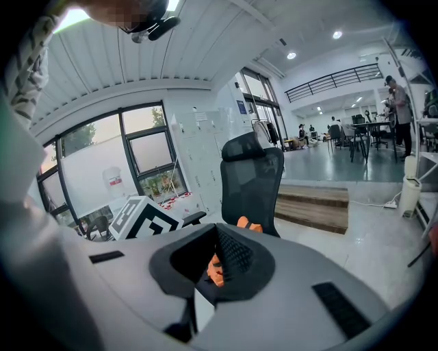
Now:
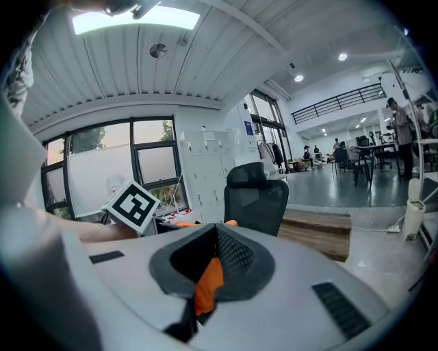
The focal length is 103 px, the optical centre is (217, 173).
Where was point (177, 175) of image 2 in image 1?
[173, 160]
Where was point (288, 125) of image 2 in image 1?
[282, 104]
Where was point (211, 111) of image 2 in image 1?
[201, 92]
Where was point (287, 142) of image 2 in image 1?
[281, 120]
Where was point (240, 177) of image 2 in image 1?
[235, 149]
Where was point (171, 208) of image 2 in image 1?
[170, 193]
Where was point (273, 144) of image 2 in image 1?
[267, 122]
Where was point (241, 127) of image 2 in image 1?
[234, 106]
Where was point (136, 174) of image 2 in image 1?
[131, 164]
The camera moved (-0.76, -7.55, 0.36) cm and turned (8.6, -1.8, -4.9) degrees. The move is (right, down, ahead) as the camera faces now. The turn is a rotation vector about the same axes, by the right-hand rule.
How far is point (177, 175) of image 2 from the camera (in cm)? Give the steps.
Match in image 1: (173, 160)
Lens distortion: small
Without the rotation = (173, 160) rotated by (-8.6, 1.8, 4.9) degrees = (178, 172)
Shift in y = 172 - 175 = -3 px, too small to triangulate
Depth by eye ≈ 220.8 cm
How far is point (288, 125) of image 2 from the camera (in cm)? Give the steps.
Match in image 1: (282, 104)
Lens distortion: too large to triangulate
Depth by eye ≈ 459.5 cm
